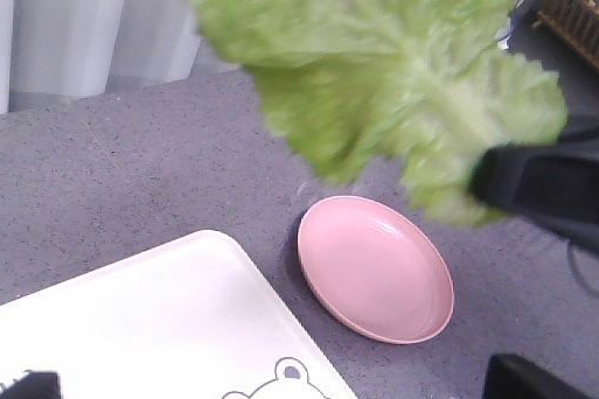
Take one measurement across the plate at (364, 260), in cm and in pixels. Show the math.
Physical span ≈ 19.7 cm
Edge pixels: (311, 207), (437, 334)
Span in pixels = √((437 - 311)² + (334 - 207)²) = 179 px
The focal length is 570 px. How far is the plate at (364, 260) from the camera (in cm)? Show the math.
Depth = focal length · physical span / span in pixels = 570 · 19.7 / 179 = 62.7 cm
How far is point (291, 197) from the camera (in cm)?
69.3
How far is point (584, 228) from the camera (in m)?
0.24
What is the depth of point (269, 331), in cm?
55.8
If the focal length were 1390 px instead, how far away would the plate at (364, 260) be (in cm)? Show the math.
Depth = focal length · physical span / span in pixels = 1390 · 19.7 / 179 = 153.0 cm
